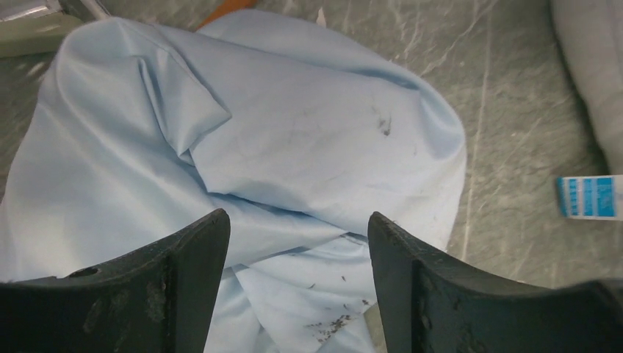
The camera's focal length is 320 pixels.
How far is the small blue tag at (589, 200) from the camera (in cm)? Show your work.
Real size ~ 4.7 cm
Opposite edges: (589, 176), (589, 218)
Apparent size = 218 - 176 = 42 px
Depth = focal length * real size / apparent size = 320 * 4.7 / 42 = 35.8 cm
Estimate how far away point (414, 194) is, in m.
0.302
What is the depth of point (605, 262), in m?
0.398
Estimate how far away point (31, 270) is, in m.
0.233
